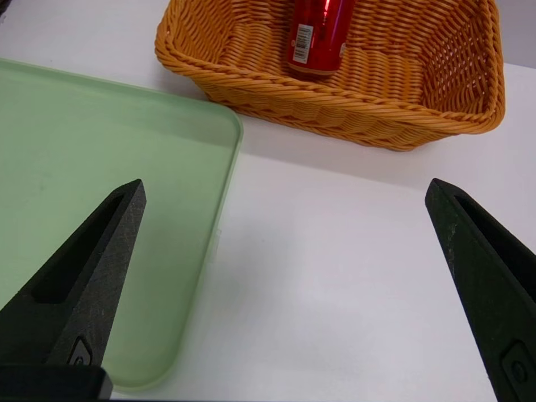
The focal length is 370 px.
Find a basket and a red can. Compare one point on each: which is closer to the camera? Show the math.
Basket: pixel (412, 92), depth ≈ 40.0 cm
Red can: pixel (321, 17), depth ≈ 34.6 cm
Compare the depths: 34.6 < 40.0
Closer to the camera: red can
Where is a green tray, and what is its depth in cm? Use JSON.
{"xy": [18, 138], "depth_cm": 35.9}
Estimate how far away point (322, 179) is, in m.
0.36
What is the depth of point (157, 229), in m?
0.33
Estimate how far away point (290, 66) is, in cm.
37.9
